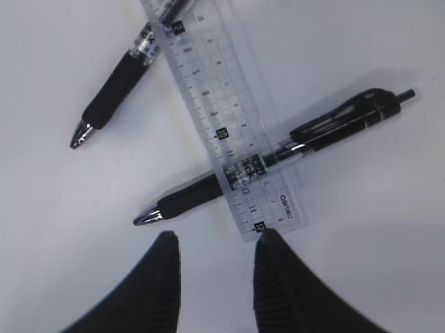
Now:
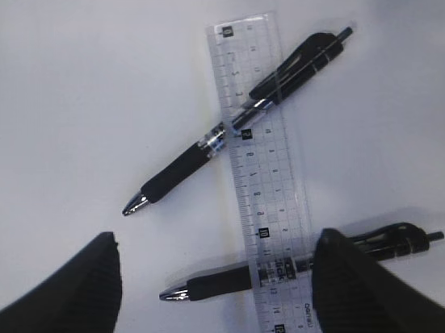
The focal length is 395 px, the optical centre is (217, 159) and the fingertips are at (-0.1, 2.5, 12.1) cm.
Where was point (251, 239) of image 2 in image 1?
[211, 142]
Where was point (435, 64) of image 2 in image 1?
out of view
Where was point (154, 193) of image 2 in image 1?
[98, 119]
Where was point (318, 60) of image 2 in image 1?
out of view
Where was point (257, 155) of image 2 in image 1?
[195, 49]
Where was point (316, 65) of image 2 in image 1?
out of view
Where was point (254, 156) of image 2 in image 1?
[193, 51]
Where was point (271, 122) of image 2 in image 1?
[202, 7]
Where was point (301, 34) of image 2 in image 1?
out of view
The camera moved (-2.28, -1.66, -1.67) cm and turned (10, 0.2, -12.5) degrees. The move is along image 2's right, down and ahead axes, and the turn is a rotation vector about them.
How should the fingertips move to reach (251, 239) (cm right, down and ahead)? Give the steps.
Same point in image 1: (211, 142)
Lens distortion: small
Corrected for the turn = (211, 142) rotated by (-10, -0.2, 12.5) degrees = (206, 210)
Parallax in x = 206 - 251 = -45 px
Pixels from centre = 206 - 217 = -11 px
Depth = (focal length × move right - pixels from centre × move ahead) / parallax = (395 × (-2.28) - (-11) × (-1.67)) / (-45) = (-900.6 - 18.37) / (-45) = -918.97 / (-45) = 20.4 cm
Right of the camera = (x - centre x) × depth / focal length = (251 - 217) × 20.4 / 395 = 1.8 cm
Down from the camera = (y - centre y) × depth / focal length = (239 - 159) × 20.4 / 395 = 4.1 cm
From the fingertips = (right, down, depth) - fingertips = (1.8, 4.1, 20.4) - (-0.1, 2.5, 12.1) = (1.9, 1.6, 8.3) cm
Is that point where the fingertips would close? no
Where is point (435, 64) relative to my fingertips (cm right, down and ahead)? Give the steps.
Same point in image 1: out of view, so can't triangulate
Depth ≈ 19.9 cm
Right of the camera ≈ 10.8 cm
Down from the camera ≈ -4.7 cm
From the fingertips = (right, down, depth) - fingertips = (10.8, -4.7, 19.9) - (-0.1, 2.5, 12.1) = (10.9, -7.2, 7.8) cm
Is that point where the fingertips would close? no
